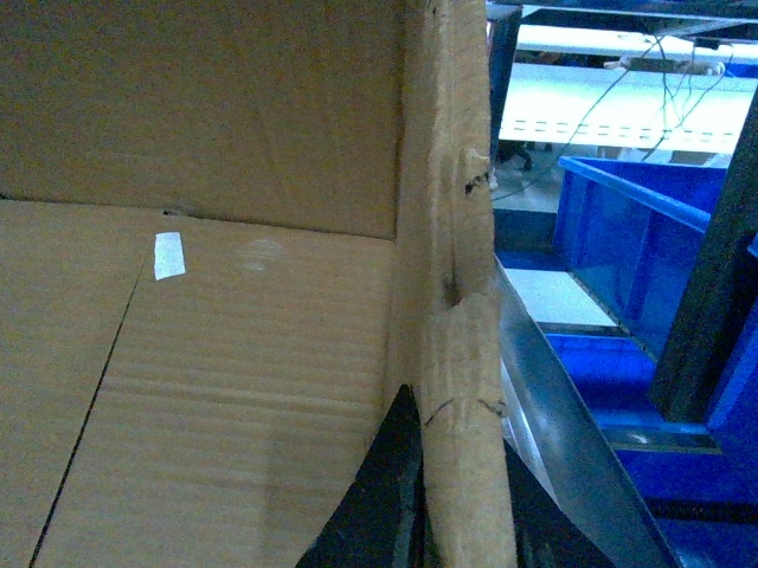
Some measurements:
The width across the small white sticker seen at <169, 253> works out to 1.6 centimetres.
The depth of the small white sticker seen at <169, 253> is 27.9 centimetres.
